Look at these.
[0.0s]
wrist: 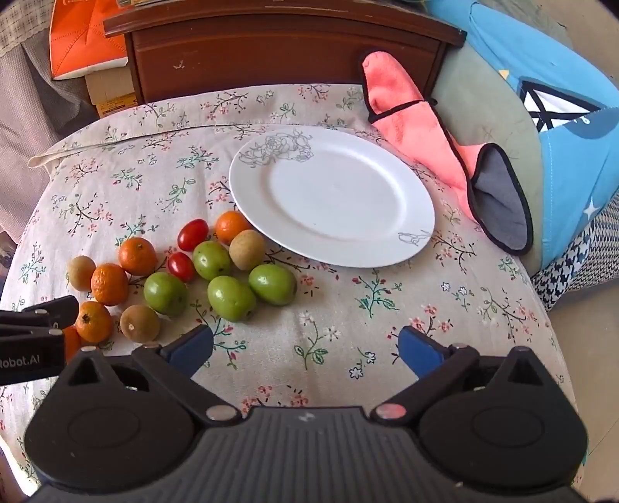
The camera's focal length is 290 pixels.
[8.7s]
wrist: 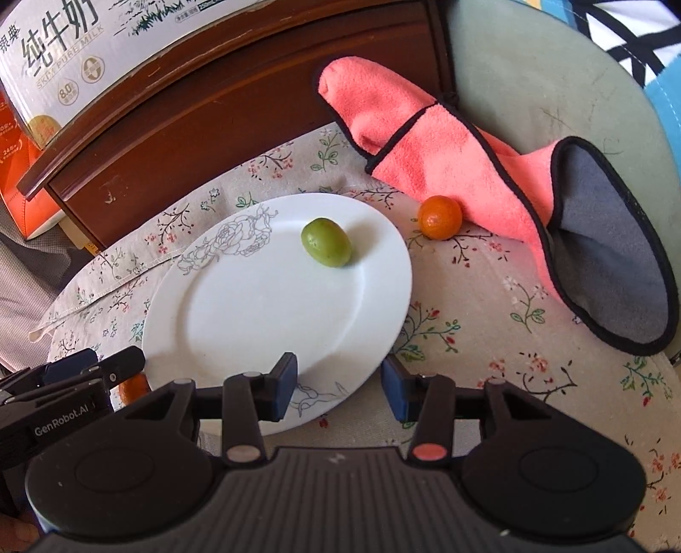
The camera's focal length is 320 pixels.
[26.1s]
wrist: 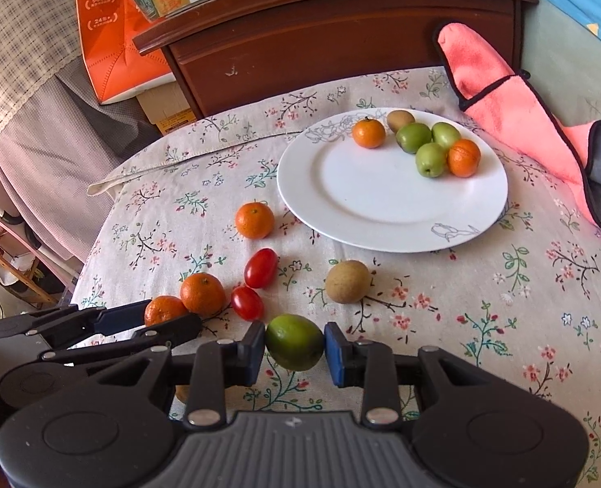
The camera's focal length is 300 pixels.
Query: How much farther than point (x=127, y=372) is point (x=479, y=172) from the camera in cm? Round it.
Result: 15 centimeters.
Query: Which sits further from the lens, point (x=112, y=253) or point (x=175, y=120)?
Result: Point (x=175, y=120).
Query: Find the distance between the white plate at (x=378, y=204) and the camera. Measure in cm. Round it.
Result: 23 centimeters.
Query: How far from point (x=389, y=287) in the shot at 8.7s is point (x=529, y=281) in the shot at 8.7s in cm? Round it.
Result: 9 centimeters.
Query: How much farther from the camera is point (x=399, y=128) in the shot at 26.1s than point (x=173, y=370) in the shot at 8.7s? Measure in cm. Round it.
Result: 7 centimeters.
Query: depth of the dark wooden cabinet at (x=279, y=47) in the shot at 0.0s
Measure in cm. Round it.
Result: 30 centimeters.
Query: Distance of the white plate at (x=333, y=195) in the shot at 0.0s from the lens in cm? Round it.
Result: 27 centimeters.
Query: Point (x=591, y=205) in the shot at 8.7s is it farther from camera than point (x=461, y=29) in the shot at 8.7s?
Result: No.
